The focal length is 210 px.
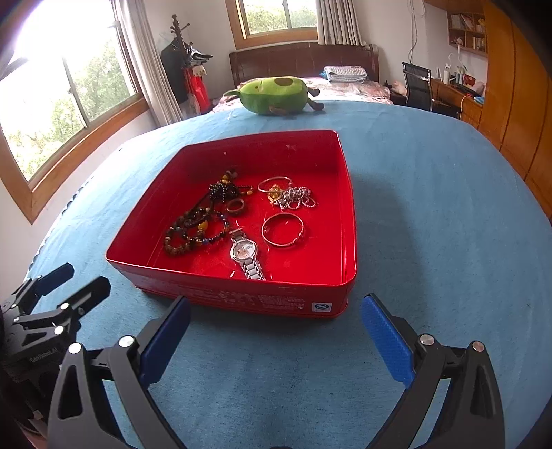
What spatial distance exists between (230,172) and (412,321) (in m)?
0.32

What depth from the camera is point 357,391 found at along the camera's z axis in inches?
5.16

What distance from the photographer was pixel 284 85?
44.0cm

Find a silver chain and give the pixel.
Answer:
[297,199]

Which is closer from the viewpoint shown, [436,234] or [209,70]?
[436,234]

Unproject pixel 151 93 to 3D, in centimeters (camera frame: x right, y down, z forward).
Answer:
(-112.5, -129.3, 135.3)

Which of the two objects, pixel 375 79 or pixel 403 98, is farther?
pixel 375 79

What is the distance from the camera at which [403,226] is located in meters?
0.22

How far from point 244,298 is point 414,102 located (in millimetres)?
2462

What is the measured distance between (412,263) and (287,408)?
189mm

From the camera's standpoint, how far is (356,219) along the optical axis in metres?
0.24

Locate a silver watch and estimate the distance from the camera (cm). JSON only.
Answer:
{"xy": [246, 254], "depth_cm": 22.7}

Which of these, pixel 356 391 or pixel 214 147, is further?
pixel 214 147

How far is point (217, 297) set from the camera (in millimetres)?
172

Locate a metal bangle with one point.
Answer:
[282, 229]

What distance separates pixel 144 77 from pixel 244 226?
6.653 feet

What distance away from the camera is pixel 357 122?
0.42 m

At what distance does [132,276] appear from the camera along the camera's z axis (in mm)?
187

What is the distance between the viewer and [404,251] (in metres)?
0.20

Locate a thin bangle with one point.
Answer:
(274, 184)

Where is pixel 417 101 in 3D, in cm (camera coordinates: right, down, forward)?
(144.9, -137.1, 148.3)

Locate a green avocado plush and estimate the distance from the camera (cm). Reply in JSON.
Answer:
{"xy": [274, 95], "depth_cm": 44.7}

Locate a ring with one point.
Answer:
(235, 206)
